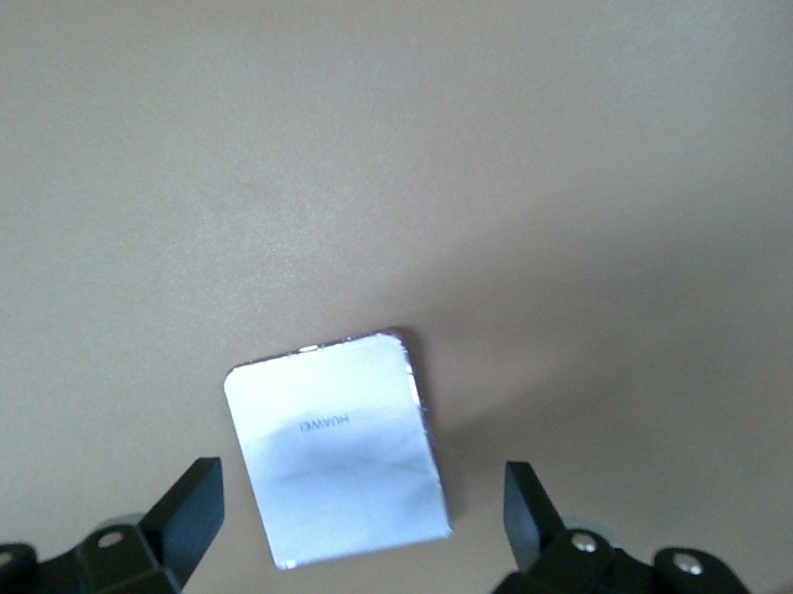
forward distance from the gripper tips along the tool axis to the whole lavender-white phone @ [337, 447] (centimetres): 2.8
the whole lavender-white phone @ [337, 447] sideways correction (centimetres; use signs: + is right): -1.4
